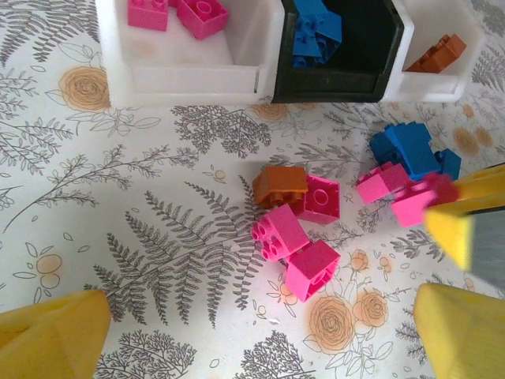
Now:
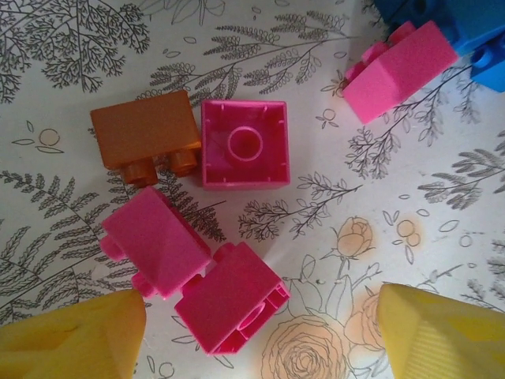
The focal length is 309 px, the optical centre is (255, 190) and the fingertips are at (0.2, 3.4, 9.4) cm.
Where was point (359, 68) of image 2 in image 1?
[367, 176]
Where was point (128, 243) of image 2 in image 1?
[277, 225]
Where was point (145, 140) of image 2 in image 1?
[285, 183]
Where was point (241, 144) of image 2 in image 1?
[318, 197]
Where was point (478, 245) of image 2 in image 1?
[419, 280]
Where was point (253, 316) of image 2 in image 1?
[319, 278]
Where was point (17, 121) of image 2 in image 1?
[206, 163]
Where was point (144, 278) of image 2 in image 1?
[274, 245]
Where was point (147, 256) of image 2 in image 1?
[284, 232]
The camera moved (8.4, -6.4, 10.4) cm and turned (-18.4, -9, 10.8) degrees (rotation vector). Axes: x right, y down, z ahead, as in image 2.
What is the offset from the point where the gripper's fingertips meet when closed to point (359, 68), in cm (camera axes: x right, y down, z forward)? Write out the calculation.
Same point in image 1: (367, 176)
Lens distortion: small
Without the rotation = (367, 176) rotated by (18.4, 9, -10.8) degrees = (423, 36)
Shift in x = 423 - 359 = 64 px
Pixels from centre = 423 - 255 = 168 px
Depth = (focal length * move right - pixels from centre * move ahead) / shift = (309 * 8.4 - 168 * 10.4) / 64 = (2595.6 - 1747.2) / 64 = 848.4 / 64 = 13.3 cm
Right of the camera = (x - centre x) * depth / focal length = (359 - 255) * 13.3 / 309 = 4.5 cm
Down from the camera = (y - centre y) * depth / focal length = (68 - 190) * 13.3 / 309 = -5.3 cm
Offset = (right, down, depth) - fingertips = (4.5, -5.3, 13.3) - (0.2, 3.4, 9.4) = (4.3, -8.7, 3.9) cm
Is that point where the fingertips would close? no
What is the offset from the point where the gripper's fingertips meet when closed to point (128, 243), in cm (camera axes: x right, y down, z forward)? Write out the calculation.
Same point in image 1: (277, 225)
Lens distortion: small
Without the rotation = (277, 225) rotated by (18.4, 9, -10.8) degrees = (325, 115)
Shift in x = 325 - 128 = 197 px
Pixels from centre = 325 - 255 = 70 px
Depth = (focal length * move right - pixels from centre * move ahead) / shift = (309 * 8.4 - 70 * 10.4) / 197 = (2595.6 - 728) / 197 = 1867.6 / 197 = 9.5 cm
Right of the camera = (x - centre x) * depth / focal length = (128 - 255) * 9.5 / 309 = -3.9 cm
Down from the camera = (y - centre y) * depth / focal length = (243 - 190) * 9.5 / 309 = 1.6 cm
Offset = (right, down, depth) - fingertips = (-3.9, 1.6, 9.5) - (0.2, 3.4, 9.4) = (-4.1, -1.8, 0.1) cm
Is that point where the fingertips would close? maybe
